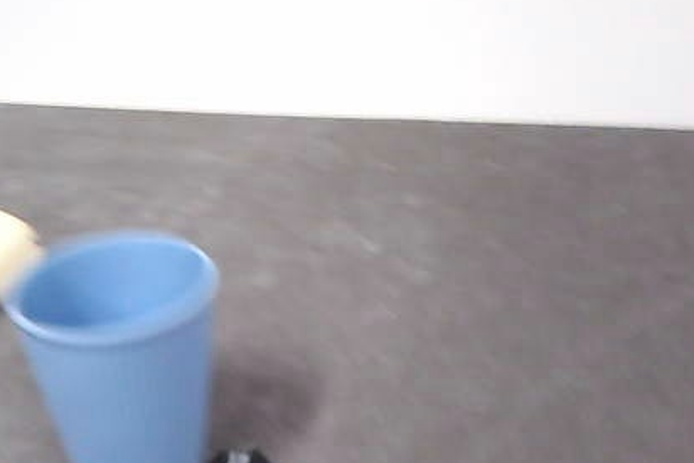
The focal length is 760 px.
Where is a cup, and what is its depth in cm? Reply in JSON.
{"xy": [112, 312], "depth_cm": 34.5}
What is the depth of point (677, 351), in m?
0.41
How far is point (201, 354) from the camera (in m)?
0.30
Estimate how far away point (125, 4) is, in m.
0.75
